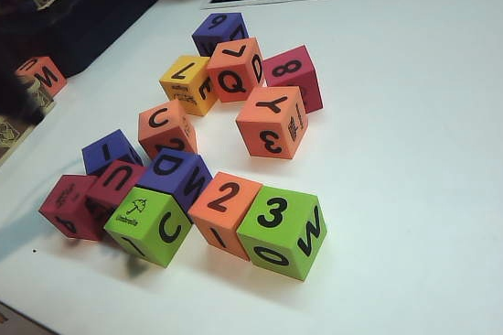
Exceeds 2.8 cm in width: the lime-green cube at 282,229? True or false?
True
